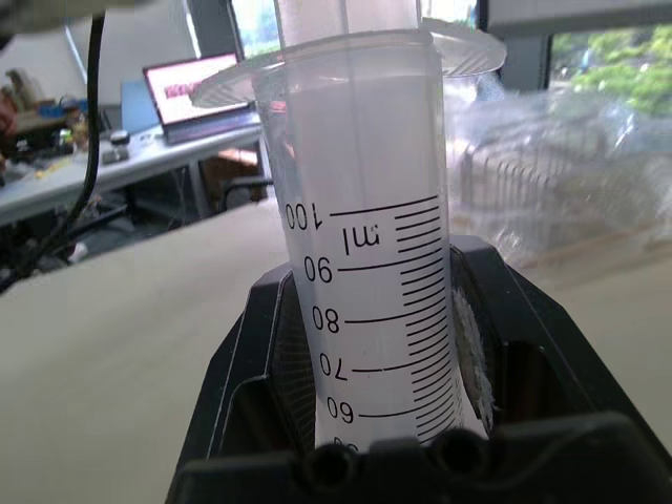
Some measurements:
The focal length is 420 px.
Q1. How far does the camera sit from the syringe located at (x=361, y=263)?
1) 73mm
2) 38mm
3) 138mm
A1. 1) 73mm

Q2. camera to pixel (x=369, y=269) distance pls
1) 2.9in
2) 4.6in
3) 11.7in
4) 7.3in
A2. 1) 2.9in

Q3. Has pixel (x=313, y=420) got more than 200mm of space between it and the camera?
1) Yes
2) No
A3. 2) No

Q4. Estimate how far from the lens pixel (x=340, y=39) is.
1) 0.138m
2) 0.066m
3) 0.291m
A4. 2) 0.066m

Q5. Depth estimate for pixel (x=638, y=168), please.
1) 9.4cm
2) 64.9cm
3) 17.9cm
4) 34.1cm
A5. 4) 34.1cm

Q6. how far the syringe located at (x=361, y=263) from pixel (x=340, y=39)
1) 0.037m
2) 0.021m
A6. 1) 0.037m

